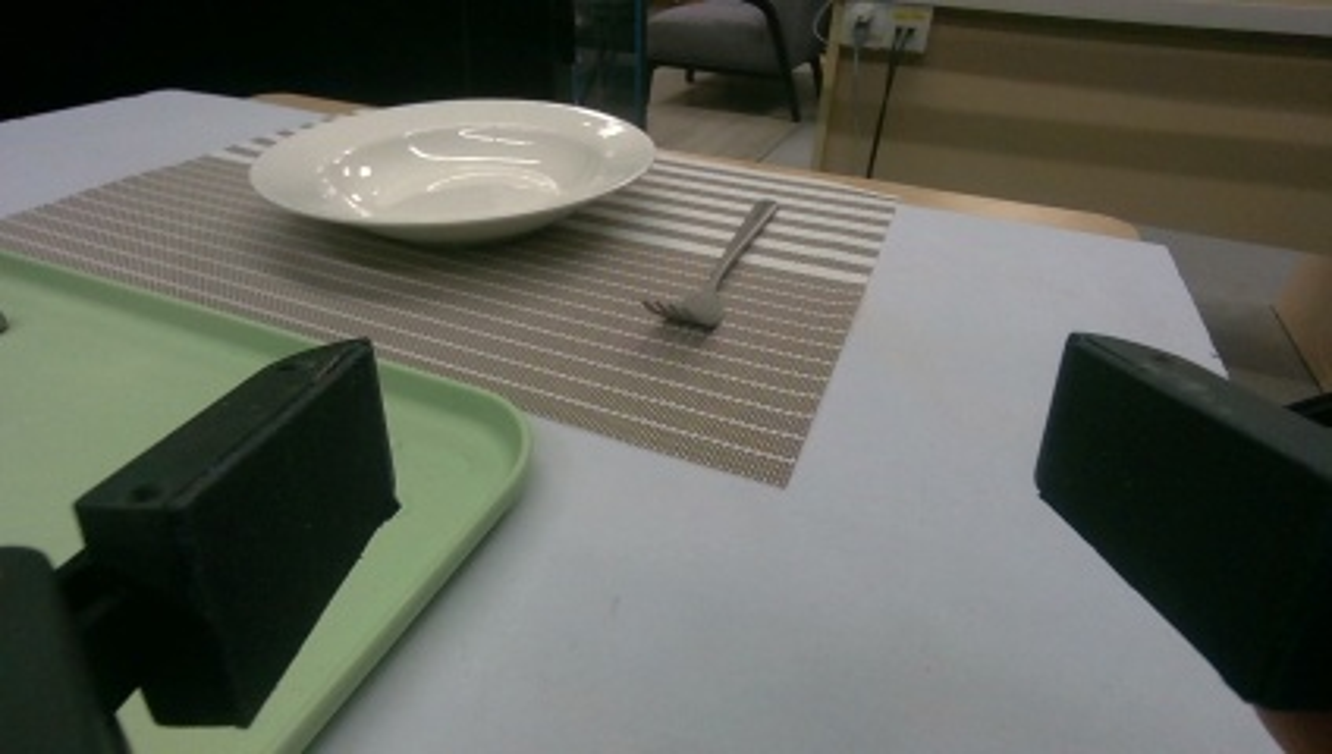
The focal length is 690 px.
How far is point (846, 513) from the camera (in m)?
0.207
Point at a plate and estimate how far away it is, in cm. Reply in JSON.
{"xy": [460, 171], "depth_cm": 42.9}
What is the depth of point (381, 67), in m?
1.271
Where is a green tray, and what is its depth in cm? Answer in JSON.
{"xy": [124, 356], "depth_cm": 26.1}
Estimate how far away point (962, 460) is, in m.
0.228
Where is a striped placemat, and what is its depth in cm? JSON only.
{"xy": [516, 315], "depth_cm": 30.1}
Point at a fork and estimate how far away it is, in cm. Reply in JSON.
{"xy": [695, 309], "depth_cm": 29.5}
